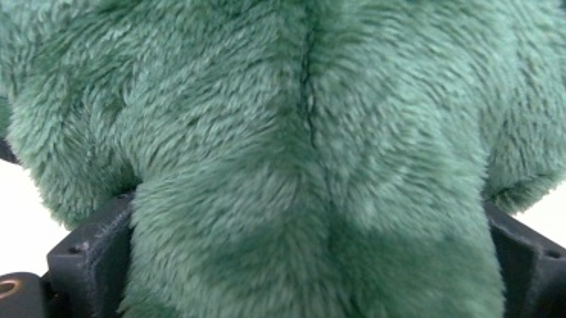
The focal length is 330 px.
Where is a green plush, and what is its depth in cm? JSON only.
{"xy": [314, 127], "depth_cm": 6.5}
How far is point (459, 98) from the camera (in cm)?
6.7
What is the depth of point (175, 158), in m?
0.071
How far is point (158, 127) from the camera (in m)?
0.071
